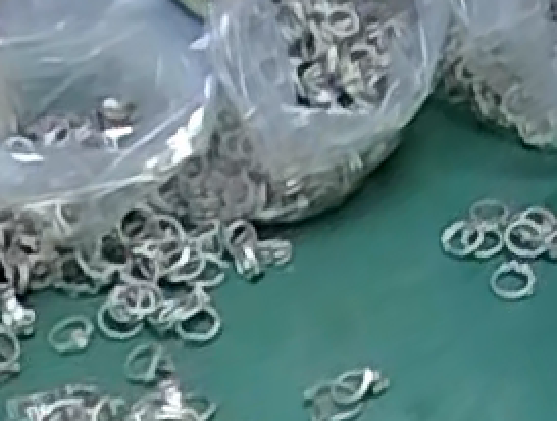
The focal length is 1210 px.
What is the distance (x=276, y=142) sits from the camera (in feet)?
2.010

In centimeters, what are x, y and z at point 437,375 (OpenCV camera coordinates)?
(7.0, 7.2, 52.4)

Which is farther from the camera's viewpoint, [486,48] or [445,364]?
[486,48]

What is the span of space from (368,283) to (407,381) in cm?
7.0

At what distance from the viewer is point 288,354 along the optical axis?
0.547 m

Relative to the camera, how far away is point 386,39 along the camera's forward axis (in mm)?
636

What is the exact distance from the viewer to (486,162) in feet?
2.099

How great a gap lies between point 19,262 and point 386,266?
0.183 m

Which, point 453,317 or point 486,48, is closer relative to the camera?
point 453,317

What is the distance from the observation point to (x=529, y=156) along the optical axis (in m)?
0.640

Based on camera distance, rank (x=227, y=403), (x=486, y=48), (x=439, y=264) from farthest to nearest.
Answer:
(x=486, y=48)
(x=439, y=264)
(x=227, y=403)

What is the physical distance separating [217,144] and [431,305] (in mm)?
150

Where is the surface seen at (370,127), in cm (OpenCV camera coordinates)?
(4.5, -4.0, 58.6)

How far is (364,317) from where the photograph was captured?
21.96 inches

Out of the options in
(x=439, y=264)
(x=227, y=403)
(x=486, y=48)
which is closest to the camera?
(x=227, y=403)

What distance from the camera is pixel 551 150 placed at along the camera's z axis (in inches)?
25.08

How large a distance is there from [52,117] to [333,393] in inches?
10.32

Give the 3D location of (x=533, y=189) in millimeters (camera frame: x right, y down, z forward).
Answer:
(130, -11, 611)

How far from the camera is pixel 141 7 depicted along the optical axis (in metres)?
0.794

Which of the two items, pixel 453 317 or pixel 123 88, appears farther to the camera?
pixel 123 88

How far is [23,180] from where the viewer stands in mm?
562

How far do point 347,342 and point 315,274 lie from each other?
0.056 m

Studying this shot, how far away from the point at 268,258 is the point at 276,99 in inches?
3.39
